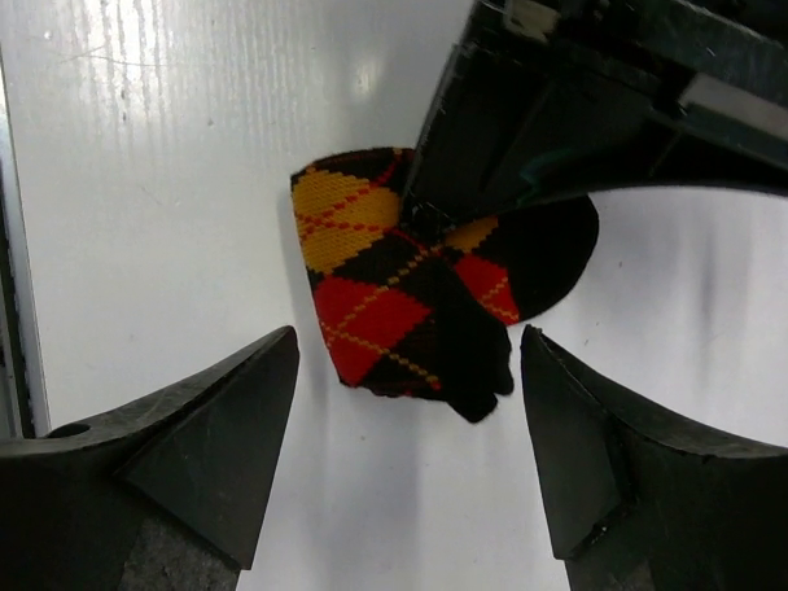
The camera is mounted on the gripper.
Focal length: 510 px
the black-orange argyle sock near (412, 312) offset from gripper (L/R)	Right 1 millimeter
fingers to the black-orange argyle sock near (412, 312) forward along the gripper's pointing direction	16 millimeters
